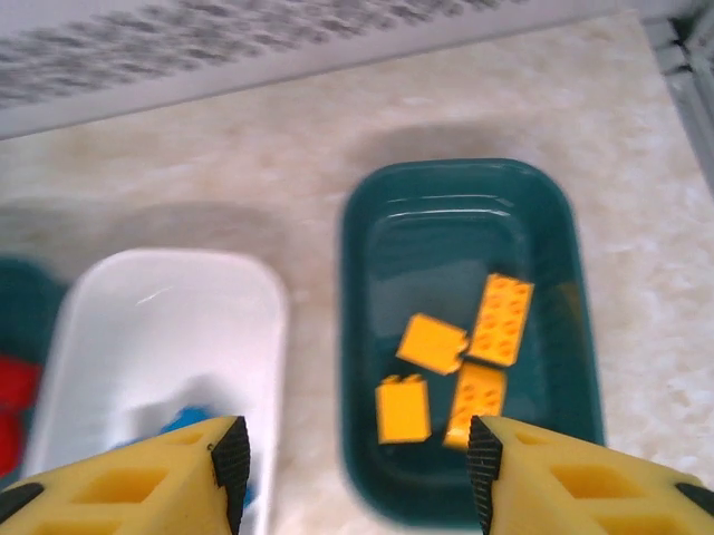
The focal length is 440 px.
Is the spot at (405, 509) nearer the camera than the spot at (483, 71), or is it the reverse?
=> The spot at (405, 509)
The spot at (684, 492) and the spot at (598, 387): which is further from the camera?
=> The spot at (598, 387)
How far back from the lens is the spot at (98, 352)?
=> 34.2 centimeters
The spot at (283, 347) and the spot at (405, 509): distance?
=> 15.3 centimeters
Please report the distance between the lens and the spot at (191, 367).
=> 36.1 centimeters
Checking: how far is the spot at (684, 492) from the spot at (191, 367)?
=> 35.5 centimeters
